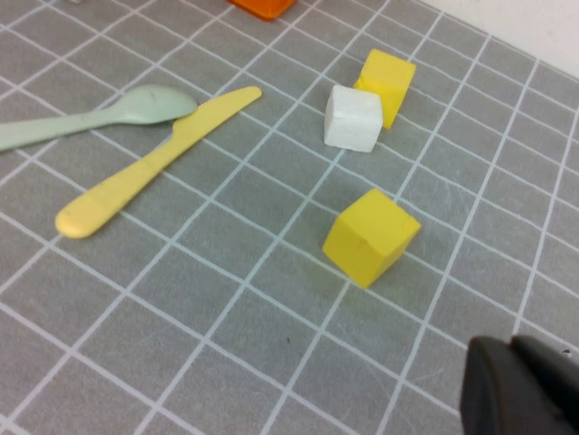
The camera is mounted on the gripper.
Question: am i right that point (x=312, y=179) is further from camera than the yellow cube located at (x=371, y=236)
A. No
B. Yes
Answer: B

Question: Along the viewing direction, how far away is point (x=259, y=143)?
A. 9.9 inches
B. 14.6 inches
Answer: B

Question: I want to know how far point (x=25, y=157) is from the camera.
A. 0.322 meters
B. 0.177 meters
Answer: A

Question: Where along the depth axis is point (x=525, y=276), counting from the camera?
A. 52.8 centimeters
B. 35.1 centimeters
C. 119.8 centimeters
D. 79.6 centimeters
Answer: B

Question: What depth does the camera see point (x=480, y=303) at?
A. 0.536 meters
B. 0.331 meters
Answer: B

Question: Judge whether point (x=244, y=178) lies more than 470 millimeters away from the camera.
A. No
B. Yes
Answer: A

